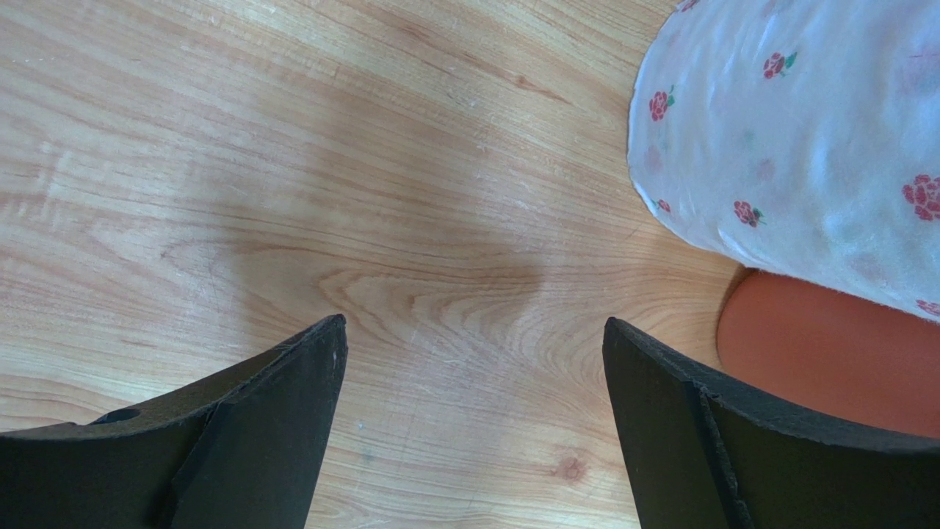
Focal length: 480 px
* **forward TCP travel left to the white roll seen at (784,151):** 0.013 m
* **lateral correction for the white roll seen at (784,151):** right
